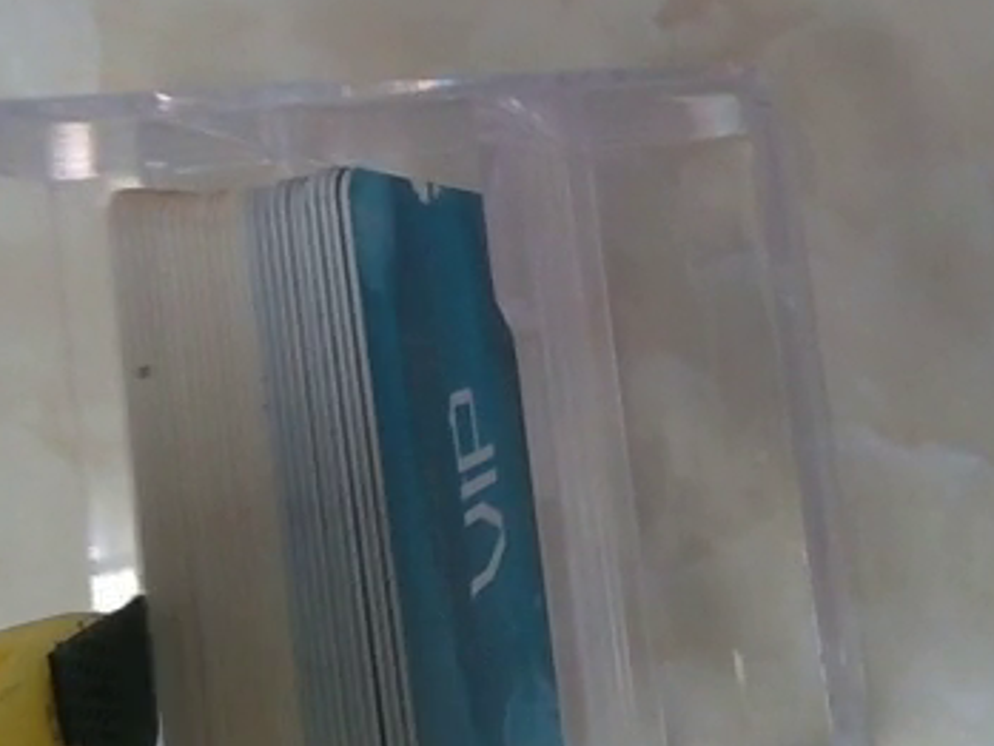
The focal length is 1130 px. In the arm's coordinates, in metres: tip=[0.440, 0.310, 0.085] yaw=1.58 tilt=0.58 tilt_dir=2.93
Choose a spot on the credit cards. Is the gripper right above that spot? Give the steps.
Credit cards: pixel (383, 548)
Going straight down, the gripper lands at: (548, 601)
Gap right in the picture: about -0.017 m
Gap up in the picture: about 0.010 m
Picture right, in the arm's axes = (cos(yaw), sin(yaw)) = (cos(1.58), sin(1.58)) = (-0.009, 1.000)
Picture up, in the arm's axes = (-sin(yaw), cos(yaw)) = (-1.000, -0.009)
Move = gap right * picture right + gap up * picture up = -0.017 * (-0.009, 1.000) + 0.010 * (-1.000, -0.009) = (-0.010, -0.017) m
New position = tip + move = (0.440, 0.310) + (-0.010, -0.017) = (0.430, 0.293) m
Length of the move = sqrt((-0.010)^2 + (-0.017)^2) = 0.01972 m
Lined up (within 0.02 m)? 0.01972 < 0.02, so yes
